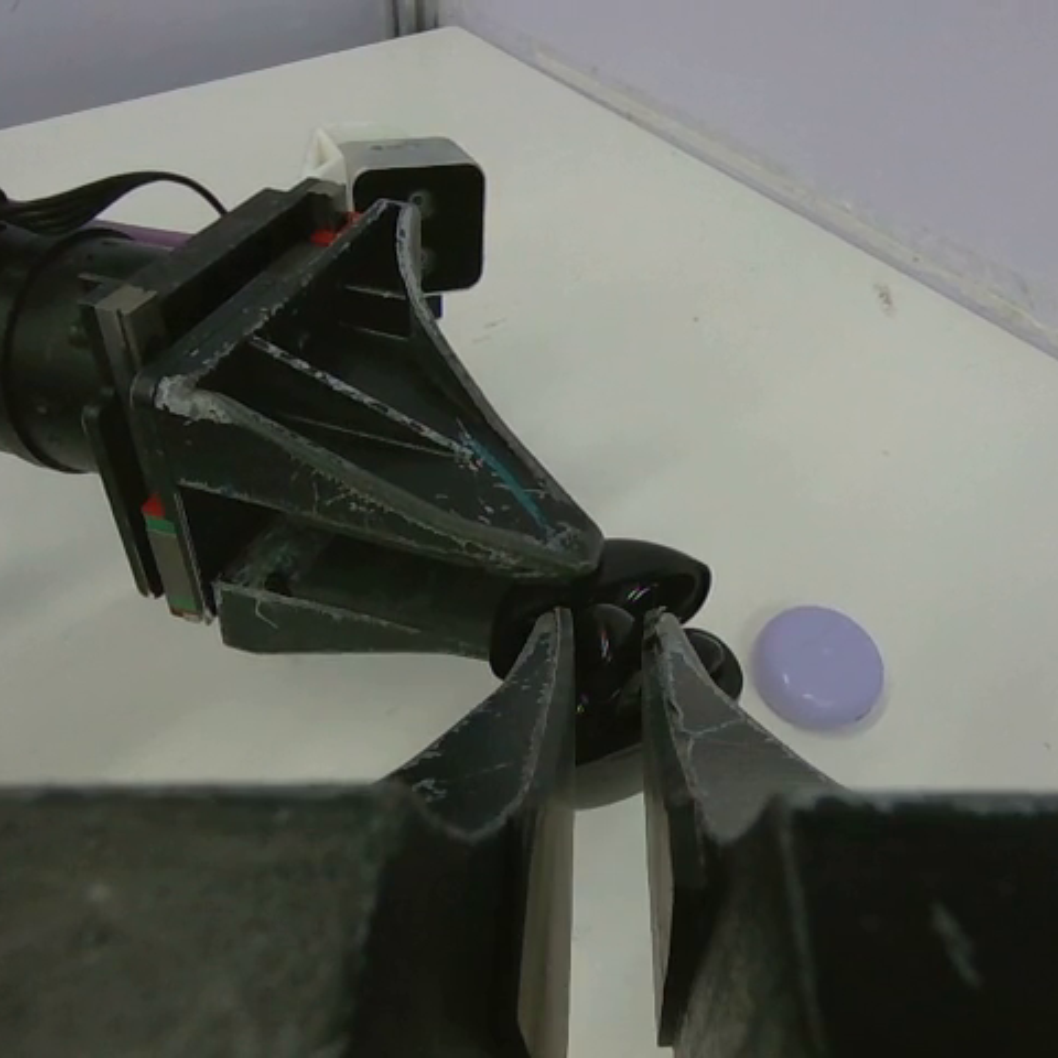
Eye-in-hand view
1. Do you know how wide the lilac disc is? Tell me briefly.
Around 4.8 cm, I'd say.
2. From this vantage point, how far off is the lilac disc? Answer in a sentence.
The camera is 31.6 cm from the lilac disc.
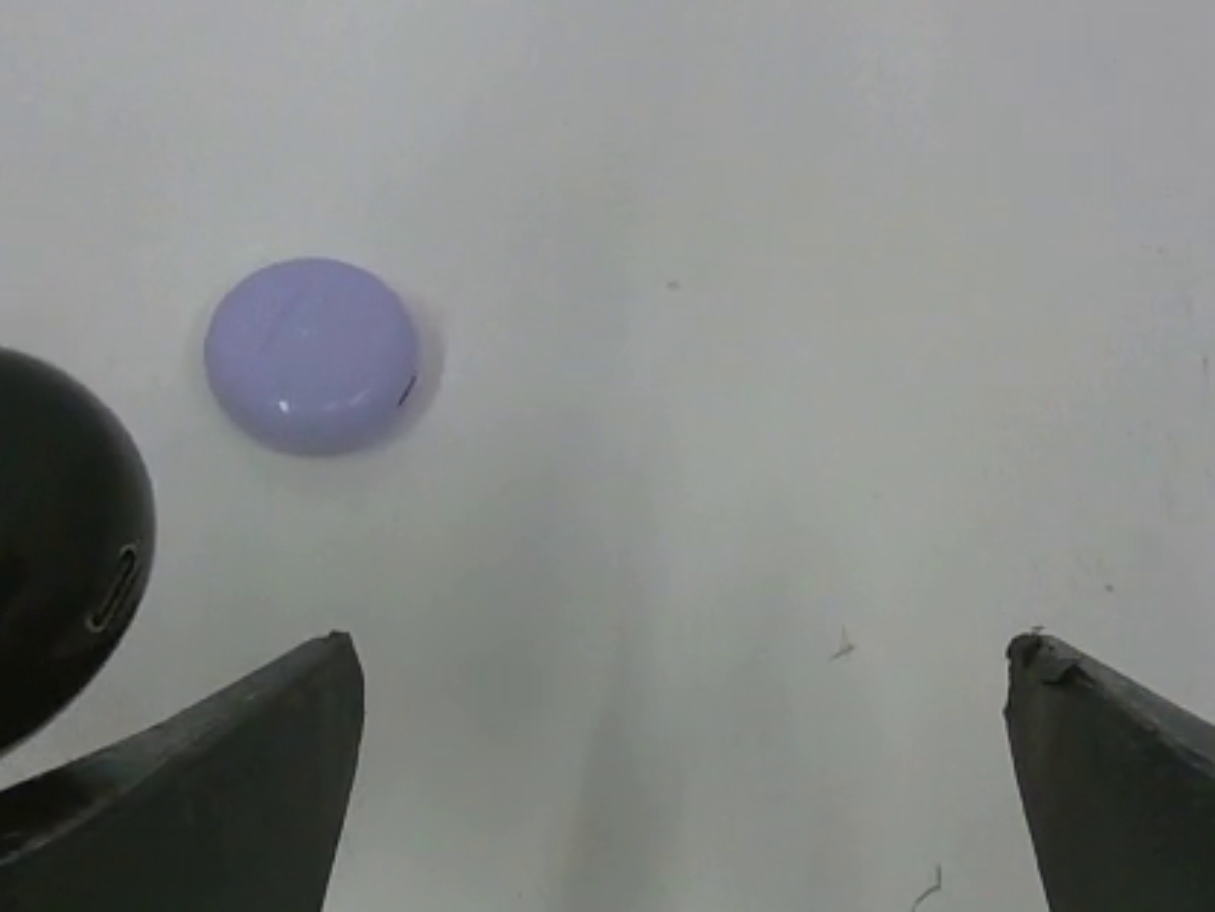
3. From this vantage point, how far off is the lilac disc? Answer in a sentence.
The camera is 26.3 cm from the lilac disc.
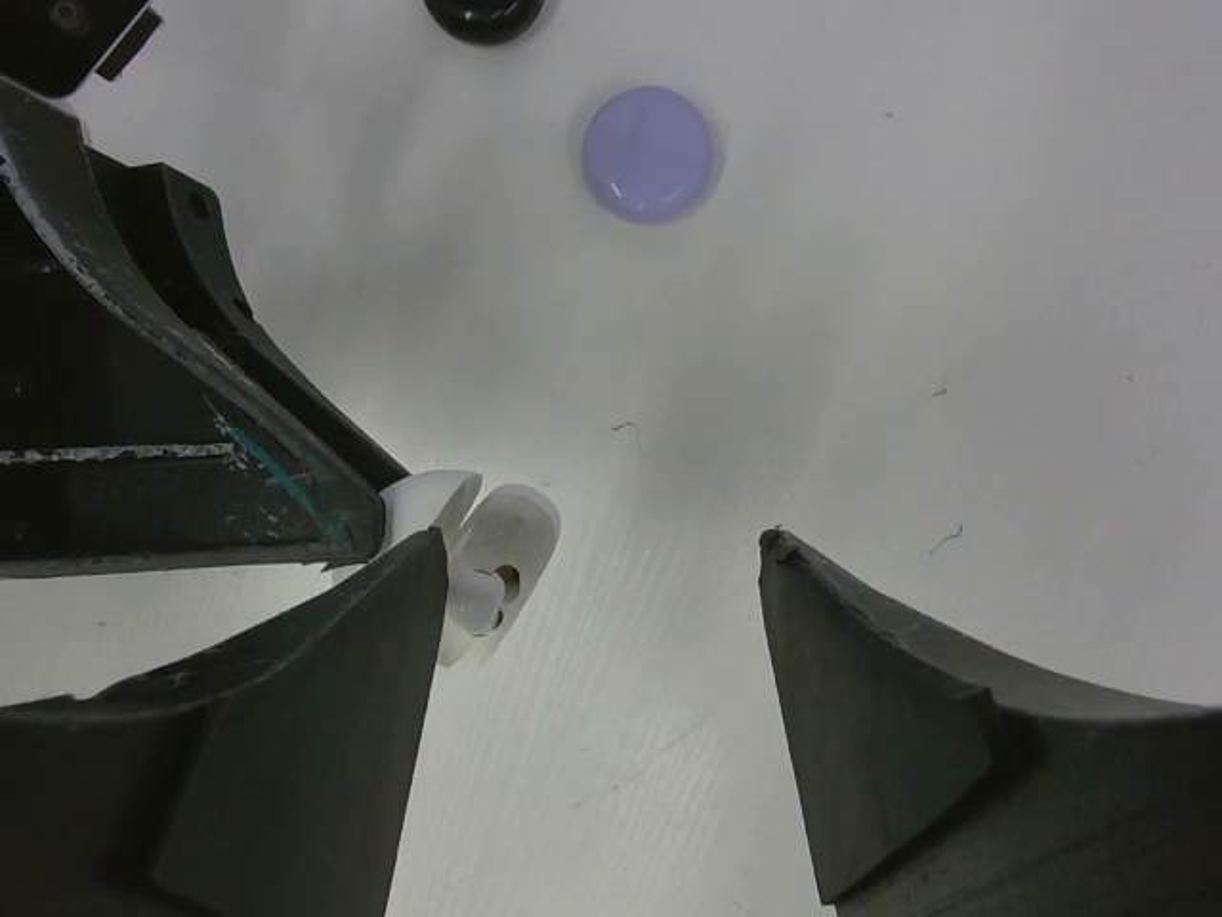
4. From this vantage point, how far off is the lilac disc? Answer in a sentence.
The camera is 27.2 cm from the lilac disc.
